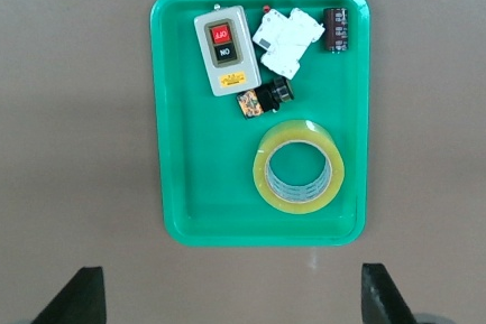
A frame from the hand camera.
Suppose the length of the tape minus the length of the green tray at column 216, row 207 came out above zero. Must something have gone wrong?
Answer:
Yes
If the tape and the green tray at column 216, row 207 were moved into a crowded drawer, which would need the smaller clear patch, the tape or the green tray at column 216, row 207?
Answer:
The tape
